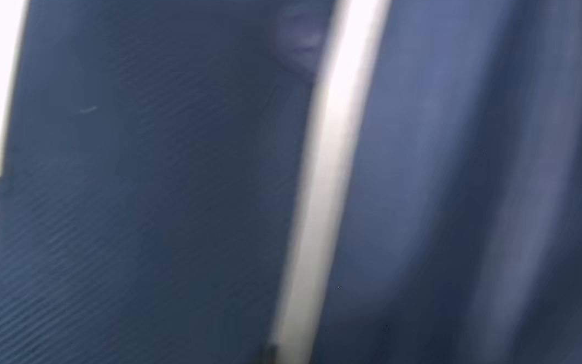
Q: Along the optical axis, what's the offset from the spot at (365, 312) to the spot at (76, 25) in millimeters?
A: 21
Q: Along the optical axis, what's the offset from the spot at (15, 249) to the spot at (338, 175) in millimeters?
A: -25
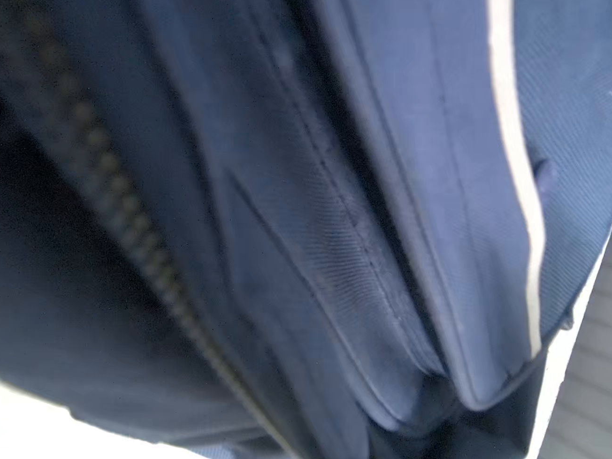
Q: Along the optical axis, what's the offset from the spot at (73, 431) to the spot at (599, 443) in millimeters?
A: 391
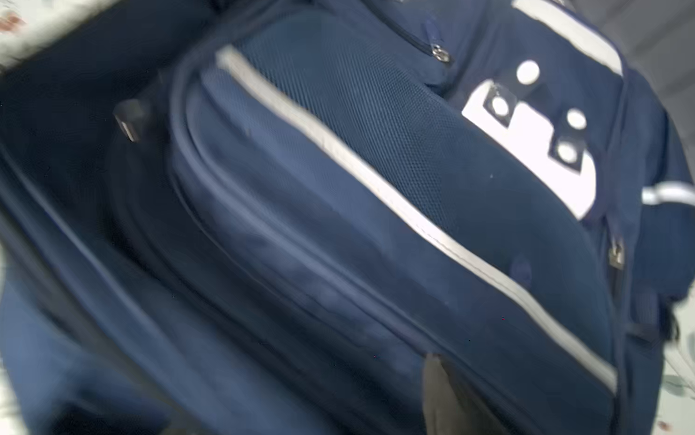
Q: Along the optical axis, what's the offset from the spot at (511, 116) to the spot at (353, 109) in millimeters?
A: -85
